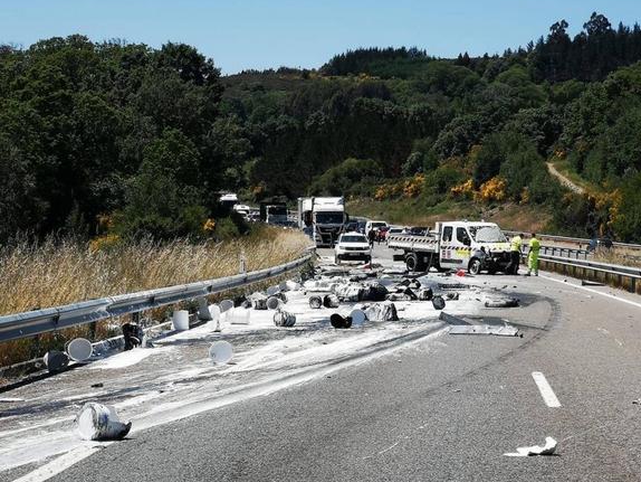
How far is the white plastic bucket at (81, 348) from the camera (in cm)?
1129.7
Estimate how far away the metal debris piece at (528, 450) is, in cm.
682.0
